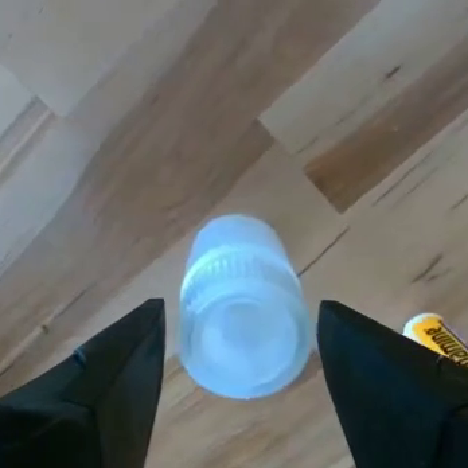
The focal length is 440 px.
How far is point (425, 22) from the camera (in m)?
0.135
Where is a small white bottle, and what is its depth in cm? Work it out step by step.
Position in the image: (240, 323)
Endpoints: (179, 306), (307, 306)
Size in pixels = 307 - 179 = 128 px
Real size ≈ 3.1 cm
Distance from the camera = focal length * real size / size in pixels = 440 * 3.1 / 128 = 10.7 cm
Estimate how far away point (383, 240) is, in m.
0.155
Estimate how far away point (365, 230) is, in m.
0.155
